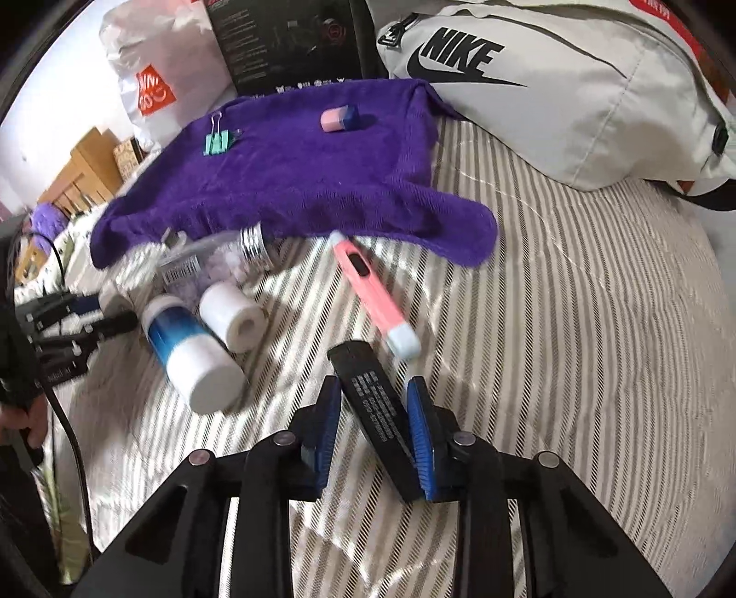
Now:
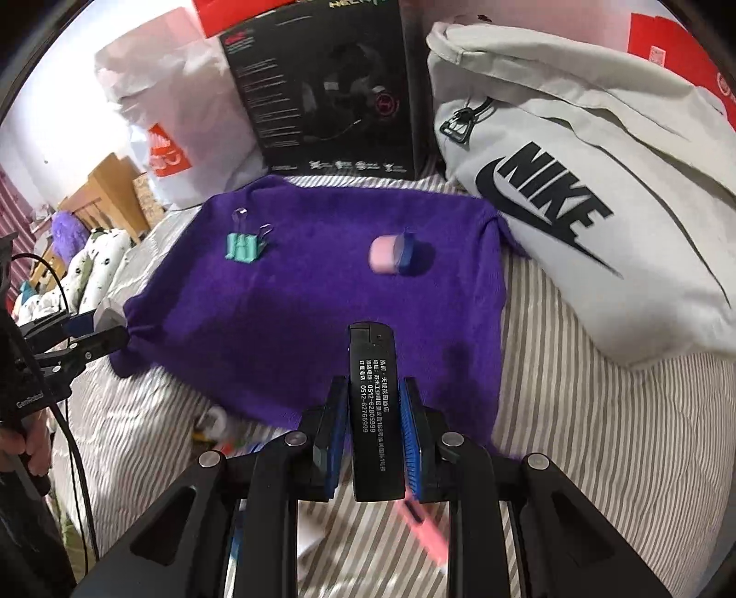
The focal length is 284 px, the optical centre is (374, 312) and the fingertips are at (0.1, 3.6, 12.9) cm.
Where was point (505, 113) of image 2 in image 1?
[426, 20]
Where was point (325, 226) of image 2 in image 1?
[287, 119]
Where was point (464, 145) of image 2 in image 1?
[397, 48]
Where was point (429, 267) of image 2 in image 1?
[370, 125]
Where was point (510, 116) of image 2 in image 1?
[428, 20]
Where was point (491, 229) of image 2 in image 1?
[419, 91]
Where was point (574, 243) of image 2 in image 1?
[482, 78]
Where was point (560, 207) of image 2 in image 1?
[466, 59]
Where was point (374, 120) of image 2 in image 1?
[327, 45]
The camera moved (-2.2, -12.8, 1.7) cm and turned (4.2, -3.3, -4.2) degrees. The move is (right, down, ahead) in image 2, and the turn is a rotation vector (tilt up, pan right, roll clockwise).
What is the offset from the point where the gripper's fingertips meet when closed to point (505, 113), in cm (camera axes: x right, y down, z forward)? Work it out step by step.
In image 1: (426, 20)
Lens distortion: too large to triangulate
Depth ≈ 17.6 cm
Right of the camera ≈ 11.1 cm
Down from the camera ≈ -16.8 cm
Offset = (right, down, depth) − fingertips = (11.1, -16.8, 17.6) − (0.1, 3.6, 12.9) = (11.0, -20.4, 4.7) cm
If I closed now, would that point be between the fingertips? no
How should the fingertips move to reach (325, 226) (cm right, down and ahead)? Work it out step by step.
In image 1: (287, 119)
Lens distortion: too large to triangulate
Depth ≈ 27.2 cm
Right of the camera ≈ -4.9 cm
Down from the camera ≈ -8.6 cm
Offset = (right, down, depth) − fingertips = (-4.9, -8.6, 27.2) − (0.1, 3.6, 12.9) = (-5.0, -12.2, 14.3) cm
If I closed now, would that point be between the fingertips? no
